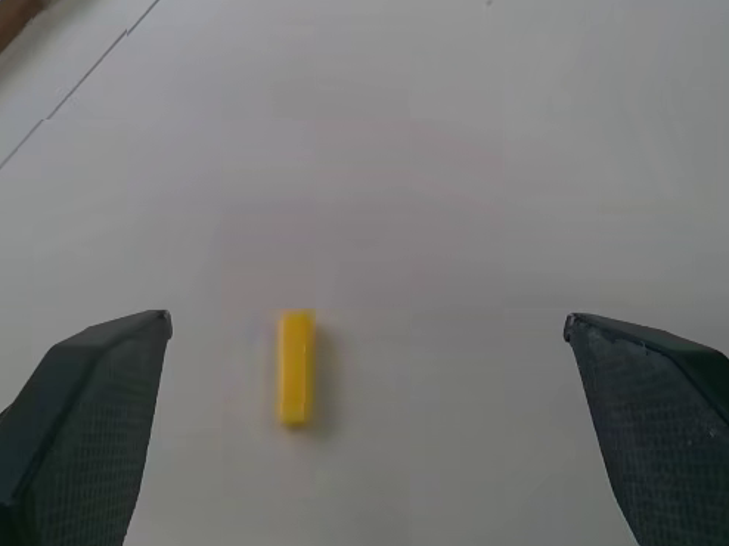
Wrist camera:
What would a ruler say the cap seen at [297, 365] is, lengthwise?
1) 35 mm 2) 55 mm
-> 1
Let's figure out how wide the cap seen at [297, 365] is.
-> 11 mm
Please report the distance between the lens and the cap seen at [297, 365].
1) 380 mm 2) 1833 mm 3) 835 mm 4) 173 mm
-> 4
